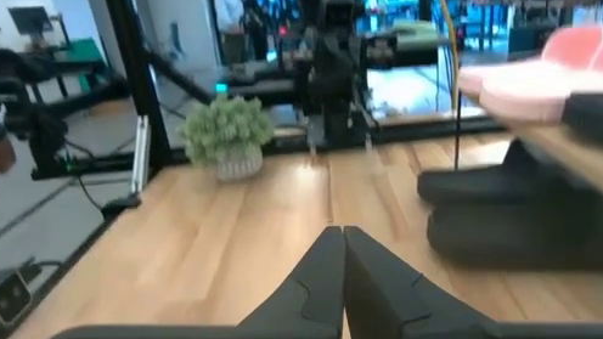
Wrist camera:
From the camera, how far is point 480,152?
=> Somewhere near 677mm.
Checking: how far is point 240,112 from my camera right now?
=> 640mm.
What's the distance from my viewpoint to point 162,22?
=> Estimated at 4564mm.
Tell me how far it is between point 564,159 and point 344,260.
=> Estimated: 288mm.
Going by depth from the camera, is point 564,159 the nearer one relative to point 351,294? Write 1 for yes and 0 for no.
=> 0
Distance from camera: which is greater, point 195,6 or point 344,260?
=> Point 195,6, it's more distant.
